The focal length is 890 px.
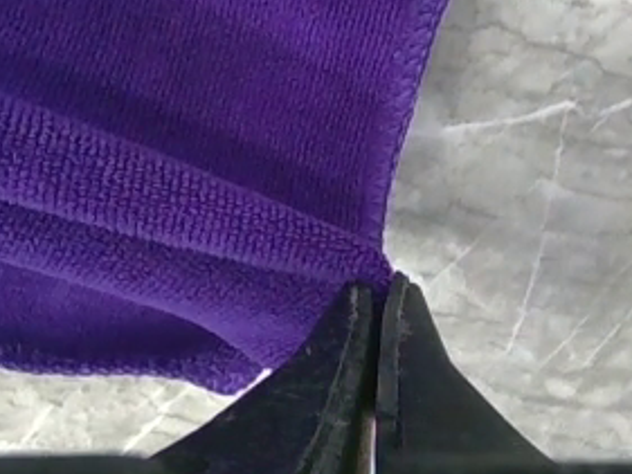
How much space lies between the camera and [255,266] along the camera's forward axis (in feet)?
0.508

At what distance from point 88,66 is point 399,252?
8.4 cm

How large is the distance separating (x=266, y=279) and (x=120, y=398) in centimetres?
9.1

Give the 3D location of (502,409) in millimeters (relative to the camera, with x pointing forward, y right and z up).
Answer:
(241, 51, -47)

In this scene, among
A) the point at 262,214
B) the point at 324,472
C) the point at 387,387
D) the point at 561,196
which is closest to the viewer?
the point at 324,472

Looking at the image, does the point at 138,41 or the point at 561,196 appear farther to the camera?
the point at 561,196

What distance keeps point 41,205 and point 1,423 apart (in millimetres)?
103

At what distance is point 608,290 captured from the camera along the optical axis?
0.226 m

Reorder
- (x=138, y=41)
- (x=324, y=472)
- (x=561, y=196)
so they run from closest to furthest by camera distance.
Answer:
(x=324, y=472) → (x=138, y=41) → (x=561, y=196)

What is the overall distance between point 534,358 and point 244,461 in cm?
16.9

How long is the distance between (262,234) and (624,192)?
0.108 m

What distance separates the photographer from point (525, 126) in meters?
0.204

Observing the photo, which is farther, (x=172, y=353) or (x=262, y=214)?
(x=172, y=353)

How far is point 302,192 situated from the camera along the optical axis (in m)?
0.191

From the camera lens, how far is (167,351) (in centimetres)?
20.2

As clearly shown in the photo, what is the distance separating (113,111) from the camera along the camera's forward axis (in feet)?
0.606

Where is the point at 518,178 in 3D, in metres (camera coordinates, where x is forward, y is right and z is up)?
(0.210, 0.049, 0.014)

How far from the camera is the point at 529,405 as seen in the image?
0.240 m

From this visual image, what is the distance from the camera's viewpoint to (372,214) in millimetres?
193

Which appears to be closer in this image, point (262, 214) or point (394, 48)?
point (262, 214)

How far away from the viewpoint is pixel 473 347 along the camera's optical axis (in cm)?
23.1

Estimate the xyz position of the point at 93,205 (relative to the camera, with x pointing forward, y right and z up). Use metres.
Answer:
(0.147, -0.036, 0.005)
